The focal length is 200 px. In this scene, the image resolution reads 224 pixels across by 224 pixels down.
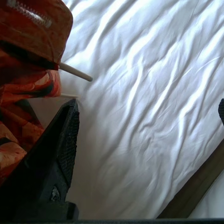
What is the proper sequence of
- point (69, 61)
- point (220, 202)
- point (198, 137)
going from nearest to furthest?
point (69, 61), point (198, 137), point (220, 202)

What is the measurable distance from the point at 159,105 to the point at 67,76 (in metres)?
0.205

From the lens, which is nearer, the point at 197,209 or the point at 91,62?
the point at 91,62

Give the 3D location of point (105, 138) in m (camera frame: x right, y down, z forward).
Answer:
(-0.012, 0.054, 0.421)

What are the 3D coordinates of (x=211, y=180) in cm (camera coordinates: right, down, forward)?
(52.8, 36.5, 101.7)

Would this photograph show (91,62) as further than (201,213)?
No

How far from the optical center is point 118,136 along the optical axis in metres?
0.427

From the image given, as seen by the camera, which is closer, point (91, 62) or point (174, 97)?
point (91, 62)

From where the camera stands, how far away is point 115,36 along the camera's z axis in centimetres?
40.7

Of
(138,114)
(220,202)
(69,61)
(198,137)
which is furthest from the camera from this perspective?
(220,202)

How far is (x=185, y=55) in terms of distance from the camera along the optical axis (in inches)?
18.09

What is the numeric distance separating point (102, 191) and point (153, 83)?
255 mm

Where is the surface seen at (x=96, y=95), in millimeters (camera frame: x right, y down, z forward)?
(-30, -34, 408)

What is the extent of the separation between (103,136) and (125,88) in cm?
10.9

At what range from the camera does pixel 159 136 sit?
1.501 ft

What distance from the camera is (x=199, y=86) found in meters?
0.477

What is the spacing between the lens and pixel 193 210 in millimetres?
958

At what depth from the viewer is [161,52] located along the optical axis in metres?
0.440

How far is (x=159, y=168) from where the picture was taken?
464mm

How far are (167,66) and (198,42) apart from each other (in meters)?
0.109

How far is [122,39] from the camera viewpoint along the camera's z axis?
41.2cm

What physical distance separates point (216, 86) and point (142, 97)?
0.699ft

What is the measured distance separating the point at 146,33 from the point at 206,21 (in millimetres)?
171
